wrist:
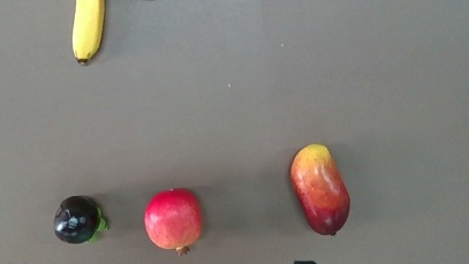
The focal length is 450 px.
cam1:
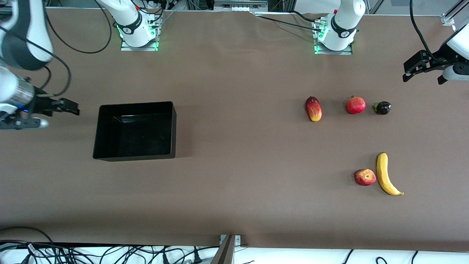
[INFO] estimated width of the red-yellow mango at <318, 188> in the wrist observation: 2.5 inches
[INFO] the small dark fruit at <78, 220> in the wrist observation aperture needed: 2.5 inches
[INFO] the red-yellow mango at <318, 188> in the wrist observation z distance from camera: 22.4 inches
